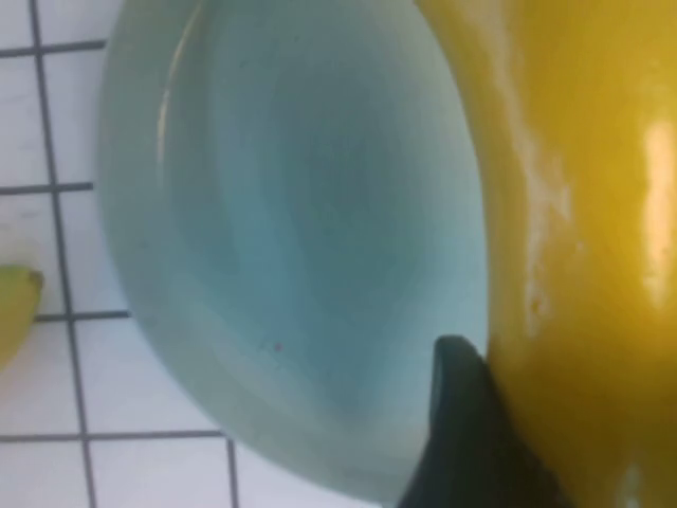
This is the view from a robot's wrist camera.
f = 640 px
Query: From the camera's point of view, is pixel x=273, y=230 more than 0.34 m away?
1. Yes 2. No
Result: 2
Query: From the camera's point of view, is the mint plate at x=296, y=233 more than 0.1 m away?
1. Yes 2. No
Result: 1
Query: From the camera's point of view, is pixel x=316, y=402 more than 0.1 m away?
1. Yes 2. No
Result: 1
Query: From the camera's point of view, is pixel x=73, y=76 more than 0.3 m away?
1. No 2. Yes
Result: 1
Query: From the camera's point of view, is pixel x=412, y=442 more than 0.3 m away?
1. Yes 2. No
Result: 2
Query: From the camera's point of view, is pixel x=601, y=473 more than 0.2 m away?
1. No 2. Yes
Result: 1
